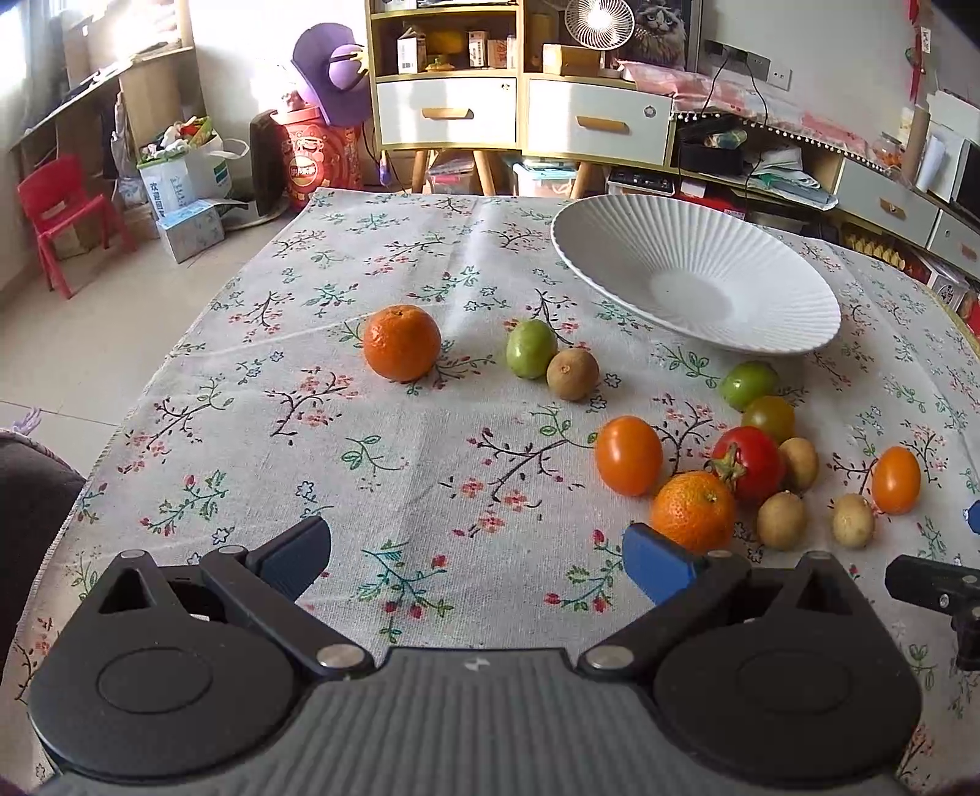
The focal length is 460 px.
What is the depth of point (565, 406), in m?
0.230
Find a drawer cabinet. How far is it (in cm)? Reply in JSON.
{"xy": [521, 117], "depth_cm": 94.5}
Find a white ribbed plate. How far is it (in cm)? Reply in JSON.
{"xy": [613, 245], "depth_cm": 30.3}
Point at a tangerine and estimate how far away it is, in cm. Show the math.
Position in the image: (402, 343)
Edge pixels: (362, 343), (441, 343)
Span in the image = 441 - 362 = 79 px
Actual span ~ 4.1 cm
Distance = focal length * actual span / span in the image = 460 * 4.1 / 79 = 23.9 cm
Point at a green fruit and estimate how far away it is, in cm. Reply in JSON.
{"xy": [530, 348], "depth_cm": 23.1}
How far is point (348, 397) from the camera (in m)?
0.234
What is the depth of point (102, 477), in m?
0.196
